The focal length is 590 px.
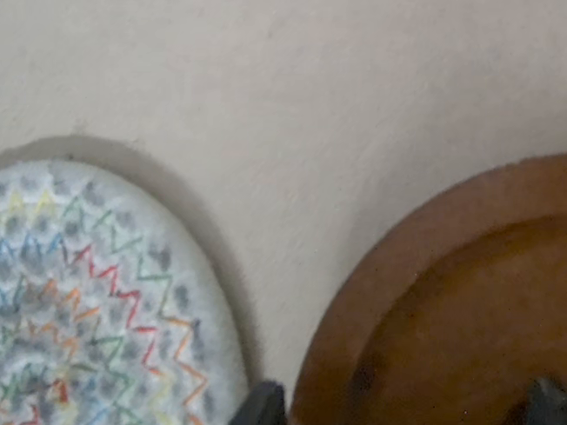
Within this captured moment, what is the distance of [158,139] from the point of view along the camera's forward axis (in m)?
0.137

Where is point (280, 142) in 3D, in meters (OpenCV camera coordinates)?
(0.000, -0.014, 0.123)

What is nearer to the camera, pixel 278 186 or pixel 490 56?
pixel 490 56

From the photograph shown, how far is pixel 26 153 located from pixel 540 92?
0.119 metres

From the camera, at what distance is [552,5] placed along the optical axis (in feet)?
0.311

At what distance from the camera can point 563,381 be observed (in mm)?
90

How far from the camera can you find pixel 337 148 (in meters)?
0.117

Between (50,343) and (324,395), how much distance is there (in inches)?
2.60

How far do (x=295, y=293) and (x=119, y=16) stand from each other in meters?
0.072

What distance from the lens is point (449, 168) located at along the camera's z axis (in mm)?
106

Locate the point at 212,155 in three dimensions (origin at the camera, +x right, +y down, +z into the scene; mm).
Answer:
(-14, -12, 131)

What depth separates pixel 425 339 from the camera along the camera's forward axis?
9.9 centimetres

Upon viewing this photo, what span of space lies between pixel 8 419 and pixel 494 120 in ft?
0.395

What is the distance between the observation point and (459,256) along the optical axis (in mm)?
96

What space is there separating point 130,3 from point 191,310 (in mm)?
66

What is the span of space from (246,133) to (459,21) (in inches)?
1.94

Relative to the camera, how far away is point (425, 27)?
4.19 inches

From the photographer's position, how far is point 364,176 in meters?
0.115

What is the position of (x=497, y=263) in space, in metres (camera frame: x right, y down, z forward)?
(0.034, 0.008, 0.092)
